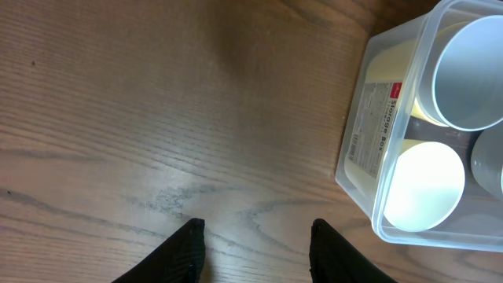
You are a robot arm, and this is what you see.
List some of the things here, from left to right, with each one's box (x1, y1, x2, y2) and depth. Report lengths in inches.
- clear plastic storage box: [336, 0, 503, 252], 13.6 in
- white cup: [384, 139, 465, 232], 8.1 in
- white cup: [417, 15, 503, 131], 7.3 in

